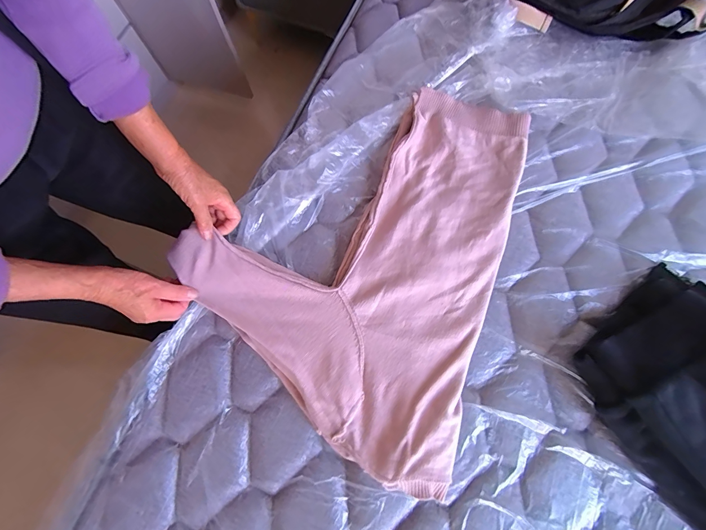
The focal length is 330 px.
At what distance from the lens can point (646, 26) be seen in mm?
595

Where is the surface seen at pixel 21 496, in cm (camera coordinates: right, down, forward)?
(-93.3, 65.2, 91.6)

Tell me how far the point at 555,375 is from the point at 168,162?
57.5cm

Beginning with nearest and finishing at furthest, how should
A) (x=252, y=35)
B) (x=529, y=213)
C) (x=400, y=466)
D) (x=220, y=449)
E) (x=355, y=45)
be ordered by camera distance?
(x=400, y=466), (x=220, y=449), (x=529, y=213), (x=355, y=45), (x=252, y=35)

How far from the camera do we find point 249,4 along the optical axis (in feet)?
3.965

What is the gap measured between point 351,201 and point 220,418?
1.204 ft

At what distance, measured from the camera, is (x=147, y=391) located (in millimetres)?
451

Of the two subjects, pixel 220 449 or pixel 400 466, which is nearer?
pixel 400 466

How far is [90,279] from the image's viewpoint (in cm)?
36.1

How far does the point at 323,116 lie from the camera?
579 millimetres

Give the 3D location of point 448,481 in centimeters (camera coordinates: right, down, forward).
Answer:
(11.4, 26.0, 39.0)

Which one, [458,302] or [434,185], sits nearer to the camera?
[458,302]

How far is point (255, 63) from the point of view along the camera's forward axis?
4.816ft

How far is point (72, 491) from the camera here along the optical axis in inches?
16.89

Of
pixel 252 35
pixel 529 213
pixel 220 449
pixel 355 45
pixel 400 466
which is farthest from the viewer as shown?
pixel 252 35

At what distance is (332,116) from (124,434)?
0.582 metres

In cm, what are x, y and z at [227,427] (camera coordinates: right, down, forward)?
(-16.7, 21.7, 43.3)

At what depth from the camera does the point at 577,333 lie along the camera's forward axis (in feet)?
1.525

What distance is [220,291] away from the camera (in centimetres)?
46.1

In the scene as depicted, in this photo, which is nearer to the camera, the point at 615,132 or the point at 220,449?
the point at 220,449

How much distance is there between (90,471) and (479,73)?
0.855 metres

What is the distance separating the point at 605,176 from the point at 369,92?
1.394 ft

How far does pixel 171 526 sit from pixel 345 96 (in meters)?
0.705
